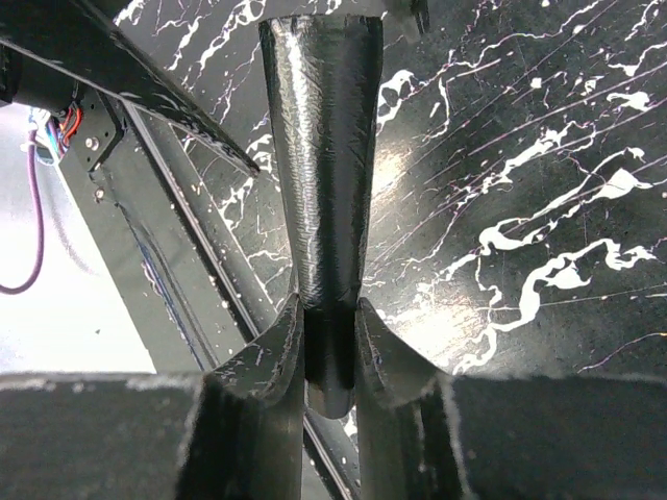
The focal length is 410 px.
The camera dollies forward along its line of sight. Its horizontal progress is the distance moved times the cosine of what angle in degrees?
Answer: about 63°
